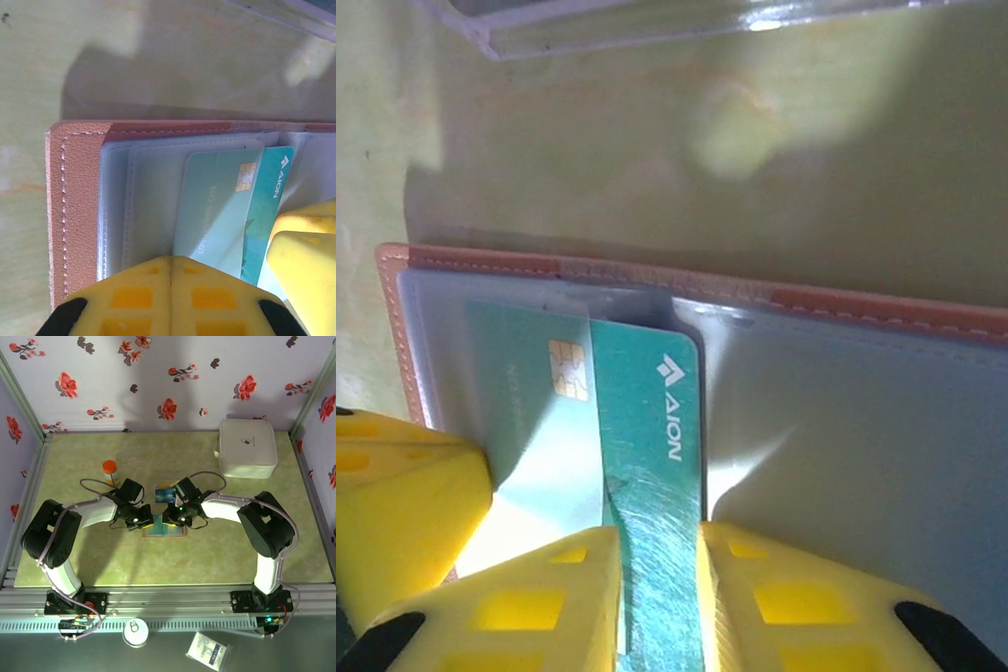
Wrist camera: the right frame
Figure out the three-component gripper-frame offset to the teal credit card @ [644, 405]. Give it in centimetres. Left 0.2cm, up 2.3cm and forward 1.0cm
